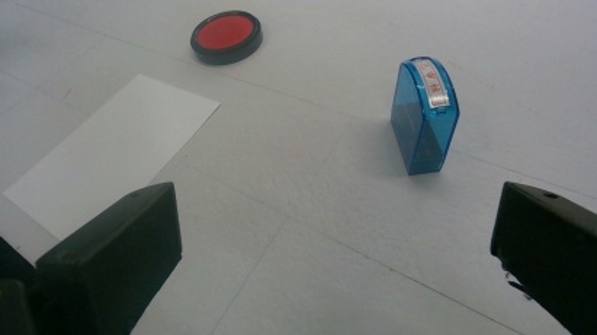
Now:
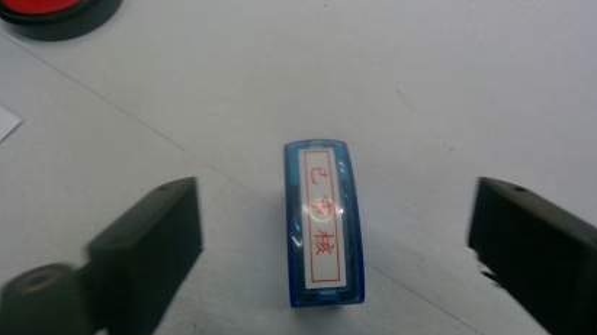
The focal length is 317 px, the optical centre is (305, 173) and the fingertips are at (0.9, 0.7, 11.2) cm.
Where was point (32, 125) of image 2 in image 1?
[227, 105]
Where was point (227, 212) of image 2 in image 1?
[355, 133]
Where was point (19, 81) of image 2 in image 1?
[212, 86]
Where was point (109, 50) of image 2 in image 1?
[261, 64]
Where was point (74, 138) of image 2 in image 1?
[253, 108]
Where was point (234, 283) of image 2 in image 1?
[368, 167]
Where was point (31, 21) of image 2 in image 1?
[215, 52]
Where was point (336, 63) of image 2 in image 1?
[405, 52]
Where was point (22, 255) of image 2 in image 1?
[238, 166]
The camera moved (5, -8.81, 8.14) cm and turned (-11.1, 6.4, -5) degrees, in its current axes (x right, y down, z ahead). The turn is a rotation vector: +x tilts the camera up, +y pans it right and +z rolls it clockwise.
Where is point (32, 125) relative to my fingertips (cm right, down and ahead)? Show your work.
Same point in image 1: (227, 105)
Lens distortion: small
Without the rotation = (227, 105) rotated by (11.1, -6.4, 5) degrees = (191, 24)
Parallax in x = 191 - 32 = 159 px
Pixels from centre = 191 - 305 = -114 px
Depth = (focal length × move right - pixels from centre × move ahead) / parallax = (317 × 5 - (-114) × 8.14) / 159 = (1585 - (-927.96)) / 159 = 2512.96 / 159 = 15.8 cm
Right of the camera ≈ -13.8 cm
Down from the camera ≈ -2.4 cm
From the fingertips = (right, down, depth) - fingertips = (-13.8, -2.4, 15.8) - (0.9, 0.7, 11.2) = (-14.7, -3.1, 4.6) cm
Between the fingers? no
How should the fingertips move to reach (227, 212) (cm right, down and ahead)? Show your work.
Same point in image 1: (355, 133)
Lens distortion: small
Without the rotation = (355, 133) rotated by (11.1, -6.4, 5) degrees = (327, 72)
Parallax in y = 72 - 212 = -140 px
Pixels from centre = 72 - 173 = -101 px
Depth = (focal length × move down - pixels from centre × move ahead) / parallax = (317 × (-8.81) - (-101) × 8.14) / (-140) = (-2792.77 - (-822.14)) / (-140) = -1970.63 / (-140) = 14.1 cm
Right of the camera = (x - centre x) × depth / focal length = (227 - 305) × 14.1 / 317 = -3.5 cm
Down from the camera = (y - centre y) × depth / focal length = (212 - 173) × 14.1 / 317 = 1.7 cm
From the fingertips = (right, down, depth) - fingertips = (-3.5, 1.7, 14.1) - (0.9, 0.7, 11.2) = (-4.4, 1.0, 2.9) cm
Between the fingers? no
